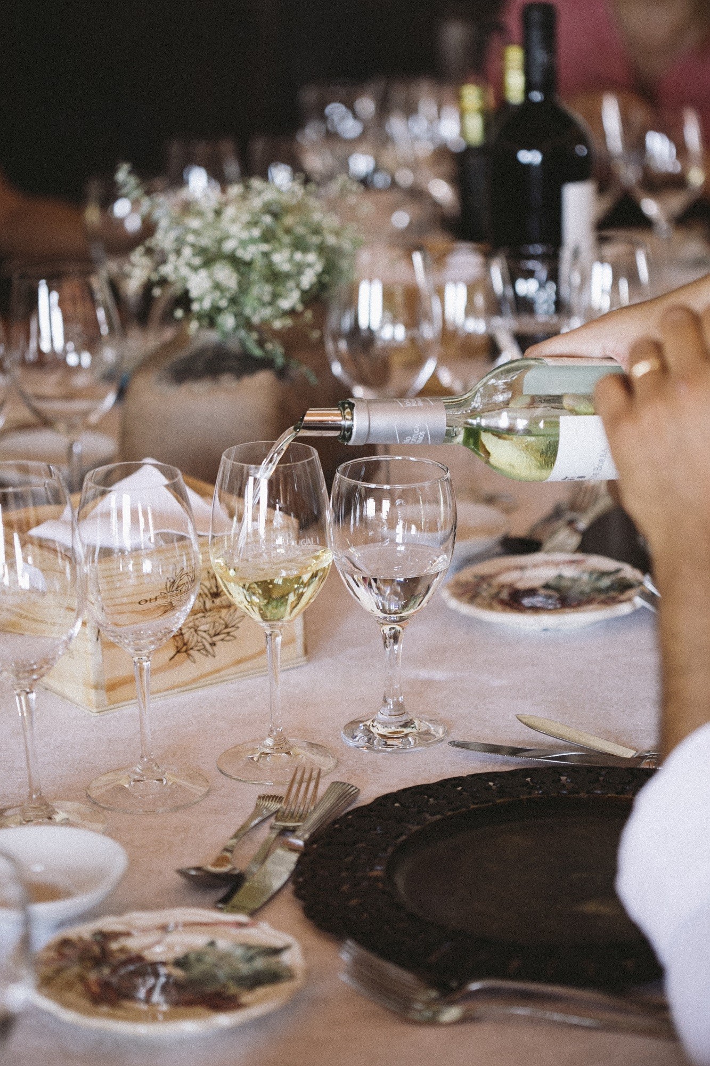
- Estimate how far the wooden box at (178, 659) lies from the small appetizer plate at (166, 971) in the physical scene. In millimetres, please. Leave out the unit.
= 402
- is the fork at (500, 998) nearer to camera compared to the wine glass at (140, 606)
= yes
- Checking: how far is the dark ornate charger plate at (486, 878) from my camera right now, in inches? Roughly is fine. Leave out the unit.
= 40
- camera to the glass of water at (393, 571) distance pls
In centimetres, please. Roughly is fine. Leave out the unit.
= 120
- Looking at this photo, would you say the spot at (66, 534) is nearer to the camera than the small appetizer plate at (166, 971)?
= no
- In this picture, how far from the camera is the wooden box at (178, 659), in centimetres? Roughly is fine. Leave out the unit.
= 130
